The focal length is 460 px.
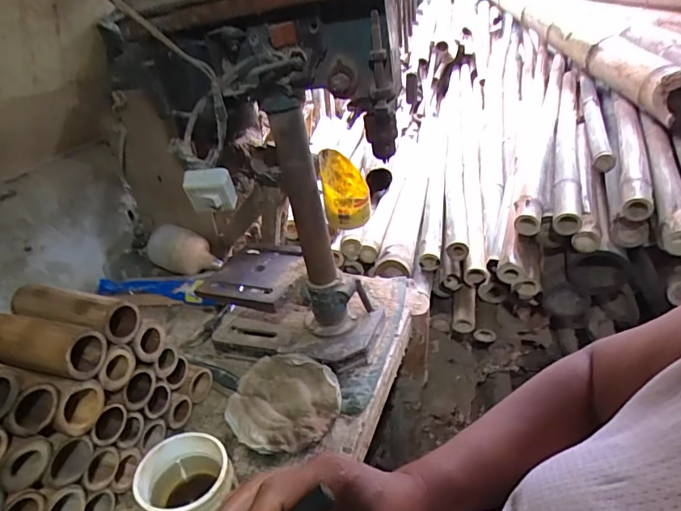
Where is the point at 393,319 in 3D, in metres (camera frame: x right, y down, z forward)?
(0.094, 0.114, 0.820)

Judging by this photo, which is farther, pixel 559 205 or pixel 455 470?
pixel 559 205

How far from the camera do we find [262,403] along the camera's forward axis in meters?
0.696

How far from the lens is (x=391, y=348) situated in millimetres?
766

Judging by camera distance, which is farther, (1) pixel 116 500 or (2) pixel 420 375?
(2) pixel 420 375

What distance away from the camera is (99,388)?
0.533m

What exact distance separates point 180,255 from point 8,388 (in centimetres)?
59.2

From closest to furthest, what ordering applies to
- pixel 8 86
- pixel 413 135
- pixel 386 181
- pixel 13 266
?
pixel 8 86, pixel 13 266, pixel 386 181, pixel 413 135

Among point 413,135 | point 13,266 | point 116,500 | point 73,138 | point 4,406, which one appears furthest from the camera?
point 413,135

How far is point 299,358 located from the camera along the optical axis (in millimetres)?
725

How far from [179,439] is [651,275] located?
947 millimetres

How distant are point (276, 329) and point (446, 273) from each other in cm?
41.3

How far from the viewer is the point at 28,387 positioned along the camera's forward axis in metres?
0.454

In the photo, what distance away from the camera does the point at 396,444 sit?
105.6 centimetres

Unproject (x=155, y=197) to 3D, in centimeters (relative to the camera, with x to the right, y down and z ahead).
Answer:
(-41.8, -13.1, 105.1)

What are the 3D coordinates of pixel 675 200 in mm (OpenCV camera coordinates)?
(563, -92, 780)

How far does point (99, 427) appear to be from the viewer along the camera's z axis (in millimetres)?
568

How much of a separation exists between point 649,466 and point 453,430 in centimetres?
102.1

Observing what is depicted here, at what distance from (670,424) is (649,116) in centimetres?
97.4

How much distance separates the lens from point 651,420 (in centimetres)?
26.5

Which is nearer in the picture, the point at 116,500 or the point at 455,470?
the point at 455,470

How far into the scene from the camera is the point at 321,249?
0.696 meters

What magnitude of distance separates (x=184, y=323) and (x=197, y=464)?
41.0cm
